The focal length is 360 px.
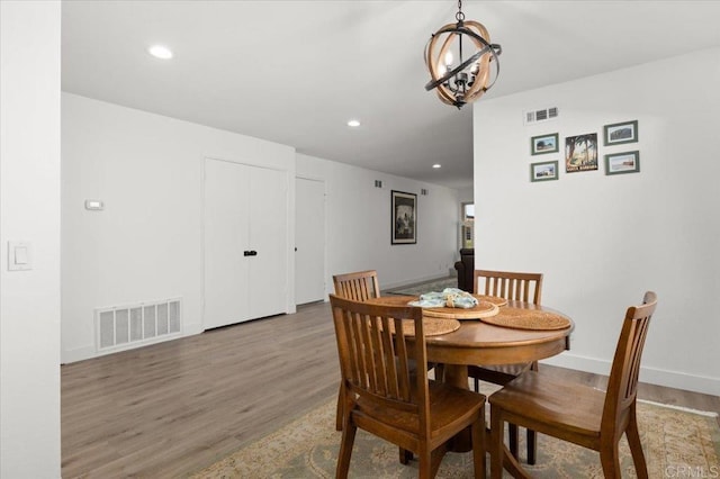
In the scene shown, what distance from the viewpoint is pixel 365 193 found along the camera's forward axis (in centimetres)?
726

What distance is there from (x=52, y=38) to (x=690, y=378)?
4.39m

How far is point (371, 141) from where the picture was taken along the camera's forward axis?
516 centimetres

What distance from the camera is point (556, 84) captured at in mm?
3256

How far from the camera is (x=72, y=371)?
3148 millimetres

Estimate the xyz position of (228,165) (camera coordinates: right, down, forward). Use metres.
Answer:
(-1.69, -0.95, 4.66)

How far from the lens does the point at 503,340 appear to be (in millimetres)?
1422

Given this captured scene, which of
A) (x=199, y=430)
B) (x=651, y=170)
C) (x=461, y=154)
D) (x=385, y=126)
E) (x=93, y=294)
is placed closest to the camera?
(x=199, y=430)

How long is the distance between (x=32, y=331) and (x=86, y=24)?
196 cm

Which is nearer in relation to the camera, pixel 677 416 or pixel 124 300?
pixel 677 416

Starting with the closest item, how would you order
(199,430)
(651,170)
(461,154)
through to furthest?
1. (199,430)
2. (651,170)
3. (461,154)

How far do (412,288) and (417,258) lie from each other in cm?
123

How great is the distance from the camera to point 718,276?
2645 millimetres

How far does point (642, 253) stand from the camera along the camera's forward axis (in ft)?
9.50

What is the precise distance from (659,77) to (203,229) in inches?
185

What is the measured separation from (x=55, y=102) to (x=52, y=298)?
822 mm

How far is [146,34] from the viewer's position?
2402 millimetres

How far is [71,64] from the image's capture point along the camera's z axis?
9.21ft

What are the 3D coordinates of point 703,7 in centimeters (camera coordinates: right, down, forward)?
(204, -138, 215)

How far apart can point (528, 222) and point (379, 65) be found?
6.41 ft

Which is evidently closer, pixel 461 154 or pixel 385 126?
pixel 385 126

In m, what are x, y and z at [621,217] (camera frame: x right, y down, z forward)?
(2.15, -0.18, 2.98)

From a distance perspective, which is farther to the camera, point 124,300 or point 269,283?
point 269,283
